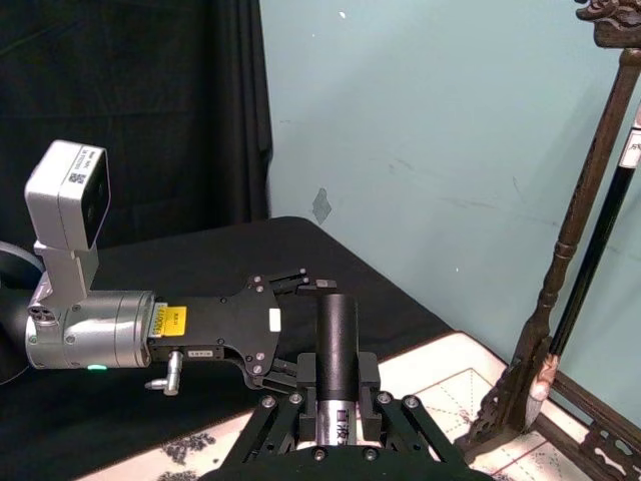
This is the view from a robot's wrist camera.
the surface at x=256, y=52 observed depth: 83.5 cm.
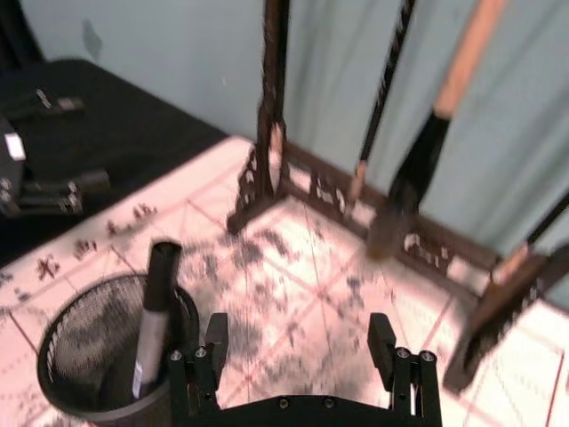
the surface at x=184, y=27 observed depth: 47.3 cm.
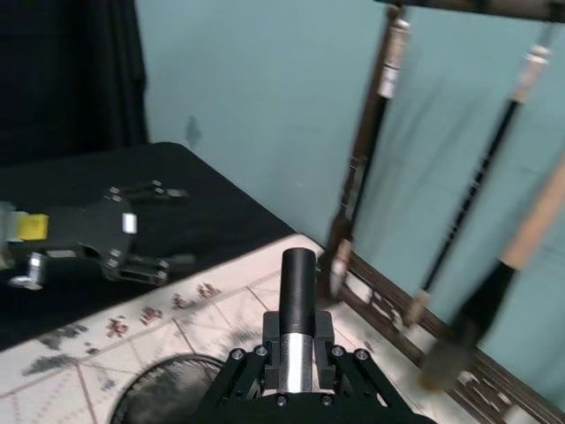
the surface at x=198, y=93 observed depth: 69.2 cm.
